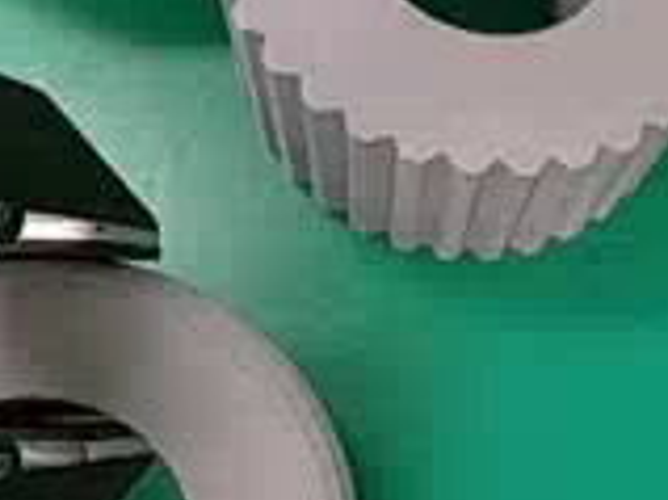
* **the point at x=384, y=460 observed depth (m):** 0.200
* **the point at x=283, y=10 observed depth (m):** 0.170
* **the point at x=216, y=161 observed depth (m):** 0.223
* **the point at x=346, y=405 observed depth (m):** 0.205
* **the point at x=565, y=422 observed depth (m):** 0.198
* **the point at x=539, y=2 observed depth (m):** 0.227
